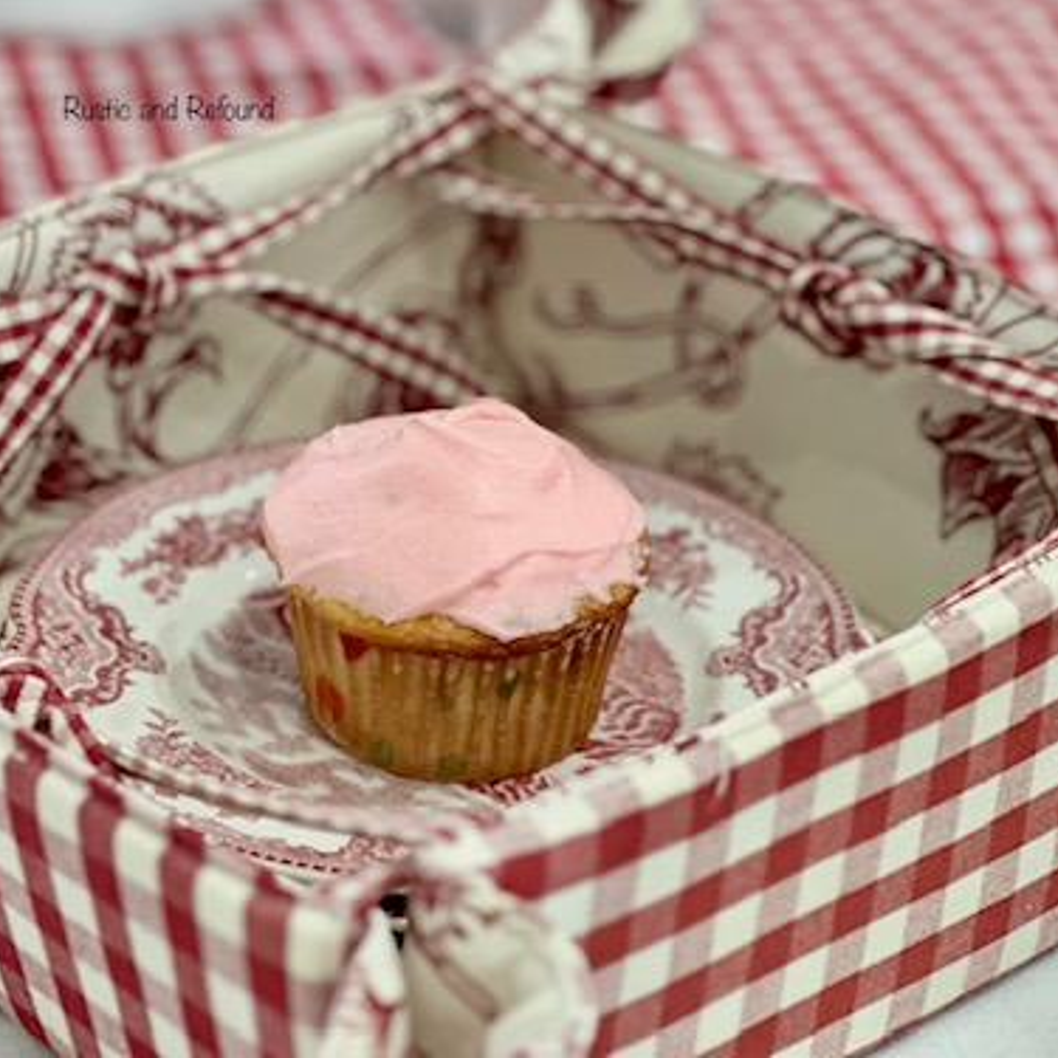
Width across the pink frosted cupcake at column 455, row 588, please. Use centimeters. approximately 7 cm
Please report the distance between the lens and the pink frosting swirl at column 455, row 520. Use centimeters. approximately 74 cm
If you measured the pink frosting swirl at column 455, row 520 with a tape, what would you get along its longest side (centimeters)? approximately 7 cm
